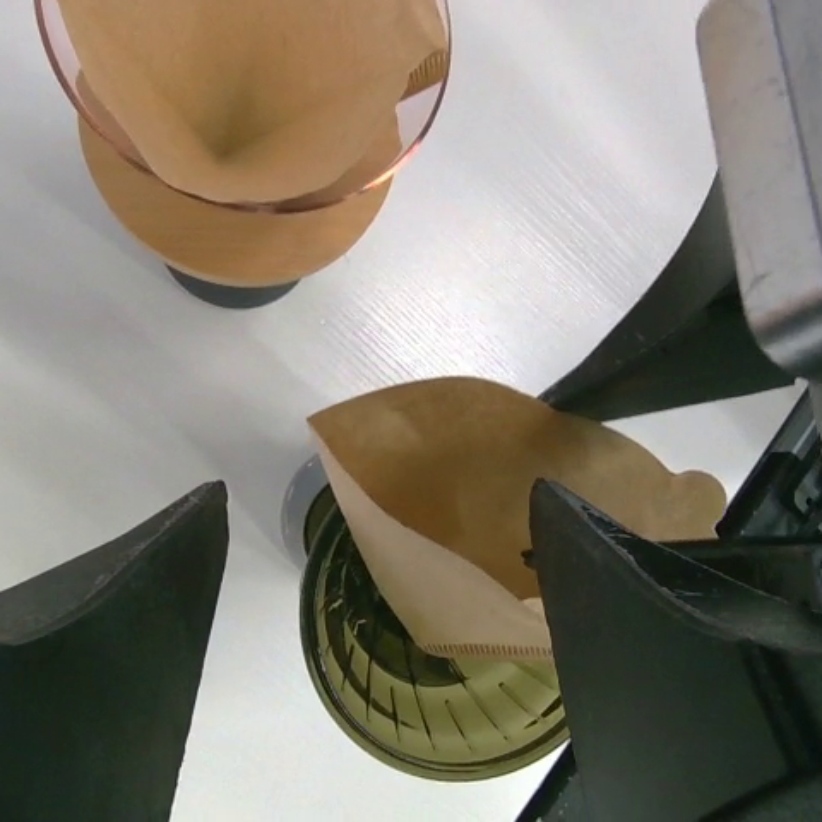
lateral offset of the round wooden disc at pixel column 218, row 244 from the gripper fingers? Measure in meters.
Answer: 0.062 meters to the left
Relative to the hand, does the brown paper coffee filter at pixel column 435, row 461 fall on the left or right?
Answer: Right
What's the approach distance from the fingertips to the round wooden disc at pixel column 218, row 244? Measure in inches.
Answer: ~5.2 inches
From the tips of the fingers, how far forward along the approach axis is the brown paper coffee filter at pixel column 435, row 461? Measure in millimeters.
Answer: ~27 millimeters
